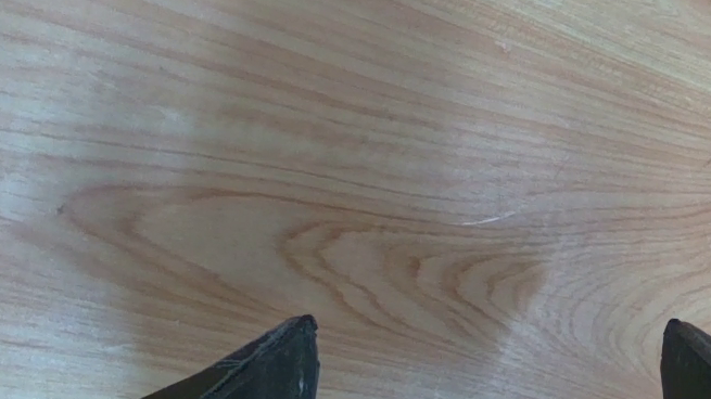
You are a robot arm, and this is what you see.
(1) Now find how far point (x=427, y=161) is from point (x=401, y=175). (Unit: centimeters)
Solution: It's about 0.7 centimeters.
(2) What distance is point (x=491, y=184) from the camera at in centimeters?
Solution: Point (x=491, y=184) sits about 17.0 centimeters away.
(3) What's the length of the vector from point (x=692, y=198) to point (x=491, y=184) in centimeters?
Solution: ~6.0 centimeters
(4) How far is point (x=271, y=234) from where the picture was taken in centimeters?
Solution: It's roughly 16.3 centimeters from the lens.
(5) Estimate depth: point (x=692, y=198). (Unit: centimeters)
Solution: It's roughly 18.1 centimeters from the lens.
